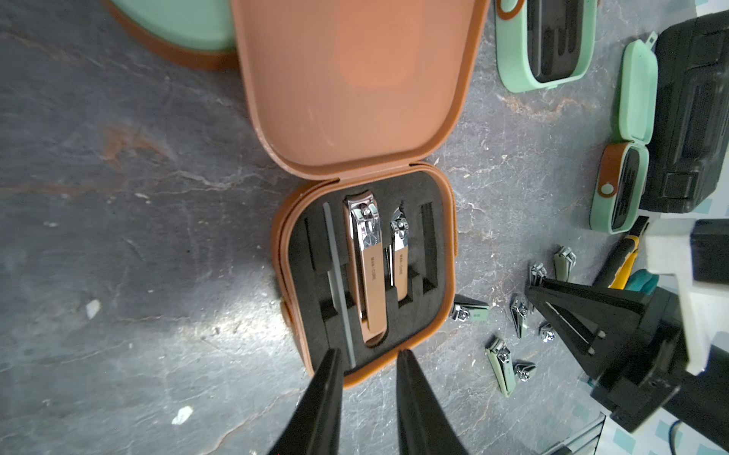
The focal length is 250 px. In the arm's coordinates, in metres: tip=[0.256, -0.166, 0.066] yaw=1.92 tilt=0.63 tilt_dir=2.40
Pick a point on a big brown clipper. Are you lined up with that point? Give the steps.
Big brown clipper: pixel (368, 256)
Spot straight below the gripper: (323, 313)
Offset right in the picture ~ 0.025 m
Offset up in the picture ~ 0.025 m
Picture right, in the arm's axes = (cos(yaw), sin(yaw)) = (cos(1.92), sin(1.92)) = (-0.342, 0.940)
Picture up, in the arm's axes = (-sin(yaw), cos(yaw)) = (-0.940, -0.342)
Move = offset right * picture right + offset up * picture up = 0.025 * (-0.342, 0.940) + 0.025 * (-0.940, -0.342) = (-0.032, 0.015) m
New position = tip + move = (0.256, -0.166) + (-0.032, 0.015) = (0.224, -0.151) m
Length of the move = sqrt((-0.032)**2 + 0.015**2) = 0.035 m
Lined up (within 0.02 m)? 0.035 >= 0.02, so no
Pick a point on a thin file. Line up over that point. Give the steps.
Thin file: pixel (338, 276)
Spot straight below the gripper: (323, 313)
Offset right in the picture ~ 0.009 m
Offset up in the picture ~ 0.016 m
Picture right, in the arm's axes = (cos(yaw), sin(yaw)) = (cos(1.92), sin(1.92)) = (-0.342, 0.940)
Picture up, in the arm's axes = (-sin(yaw), cos(yaw)) = (-0.940, -0.342)
Move = offset right * picture right + offset up * picture up = 0.009 * (-0.342, 0.940) + 0.016 * (-0.940, -0.342) = (-0.018, 0.003) m
New position = tip + move = (0.256, -0.166) + (-0.018, 0.003) = (0.238, -0.163) m
Length of the move = sqrt((-0.018)**2 + 0.003**2) = 0.018 m
Lined up before moving (within 0.02 m)? 0.018 < 0.02, so yes
